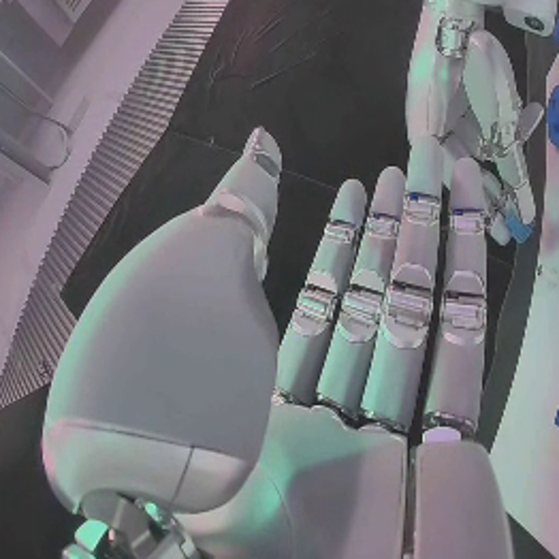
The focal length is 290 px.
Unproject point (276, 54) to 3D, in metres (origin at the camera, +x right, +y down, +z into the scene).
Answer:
(-0.002, -0.715, 1.004)

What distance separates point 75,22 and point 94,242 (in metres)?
1.47

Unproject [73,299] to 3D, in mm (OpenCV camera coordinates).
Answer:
(-853, 89, 1016)

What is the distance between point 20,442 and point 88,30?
6.953ft

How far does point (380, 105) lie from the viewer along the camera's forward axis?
0.84 meters

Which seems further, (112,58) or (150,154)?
(112,58)

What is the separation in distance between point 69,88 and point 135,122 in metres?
0.84

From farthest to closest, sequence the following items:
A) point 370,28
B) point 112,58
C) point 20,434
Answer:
1. point 112,58
2. point 370,28
3. point 20,434

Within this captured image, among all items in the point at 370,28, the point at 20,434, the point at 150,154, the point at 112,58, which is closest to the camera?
the point at 20,434

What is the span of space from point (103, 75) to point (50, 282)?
42.06 inches

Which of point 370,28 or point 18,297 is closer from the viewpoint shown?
point 370,28

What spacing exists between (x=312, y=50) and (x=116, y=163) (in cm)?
100.0

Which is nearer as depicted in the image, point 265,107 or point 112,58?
point 265,107

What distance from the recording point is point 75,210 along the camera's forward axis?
123.6 centimetres

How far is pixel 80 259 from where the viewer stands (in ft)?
3.47

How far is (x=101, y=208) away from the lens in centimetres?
117.5

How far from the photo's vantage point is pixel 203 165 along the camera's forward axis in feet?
3.27

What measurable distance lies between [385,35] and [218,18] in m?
0.87

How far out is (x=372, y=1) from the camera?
0.94 meters

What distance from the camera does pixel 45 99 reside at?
1.44 m

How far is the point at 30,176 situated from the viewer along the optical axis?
1.33 metres

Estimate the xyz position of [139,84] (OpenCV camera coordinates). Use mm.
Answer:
(-759, -845, 1300)

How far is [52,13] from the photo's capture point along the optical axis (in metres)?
1.17
